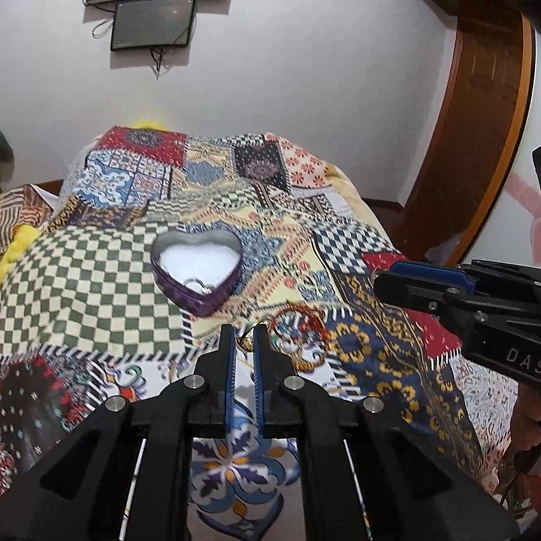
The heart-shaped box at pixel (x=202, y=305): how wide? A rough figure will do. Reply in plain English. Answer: Around 0.09m, I'd say.
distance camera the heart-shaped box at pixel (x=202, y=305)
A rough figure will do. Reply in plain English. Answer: Approximately 0.24m.
